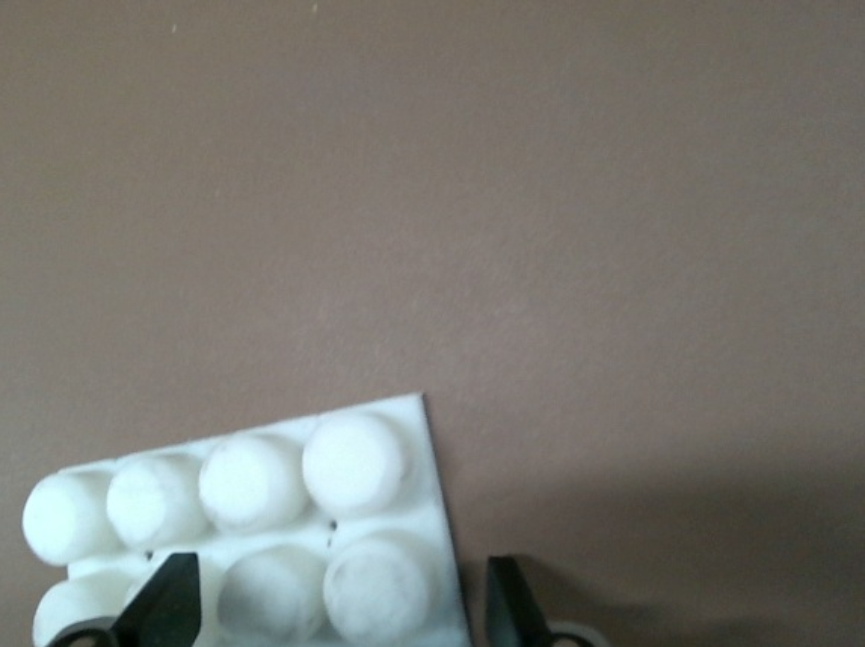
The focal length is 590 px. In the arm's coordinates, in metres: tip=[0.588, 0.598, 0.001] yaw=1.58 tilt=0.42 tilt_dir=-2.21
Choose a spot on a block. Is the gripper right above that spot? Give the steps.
Block: at (310, 516)
Spot straight below the gripper: (347, 576)
Offset right in the image ≈ -0.010 m
Offset up in the image ≈ 0.017 m
Image right, in the arm's axes = (cos(yaw), sin(yaw)) = (cos(1.58), sin(1.58)) = (-0.009, 1.000)
Image up, in the arm's axes = (-sin(yaw), cos(yaw)) = (-1.000, -0.009)
Move = offset right × image right + offset up × image up = -0.010 × (-0.009, 1.000) + 0.017 × (-1.000, -0.009) = (-0.017, -0.010) m
New position = tip + move = (0.588, 0.598) + (-0.017, -0.010) = (0.571, 0.588) m
Length of the move = √((-0.017)² + (-0.010)²) = 0.01972 m
Lined up (within 0.02 m)? 0.01972 < 0.02, so yes
